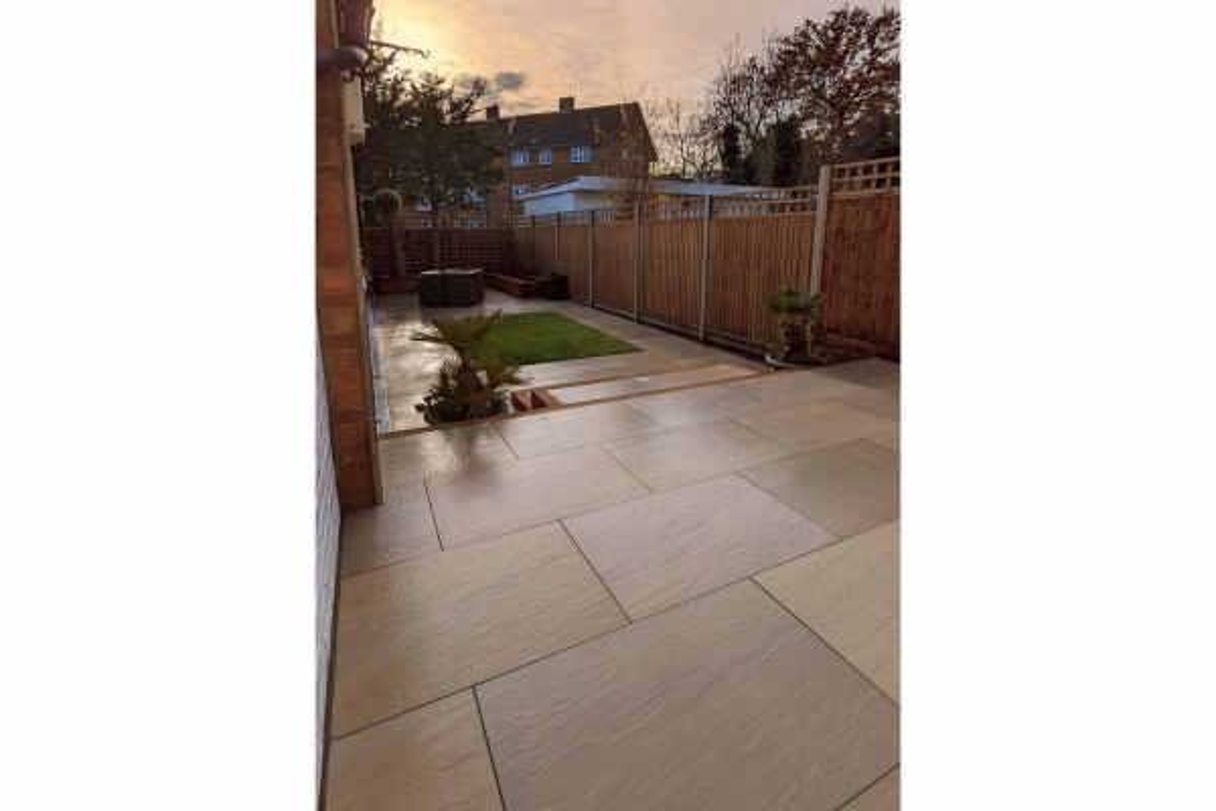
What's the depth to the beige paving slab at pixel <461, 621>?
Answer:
2110 millimetres.
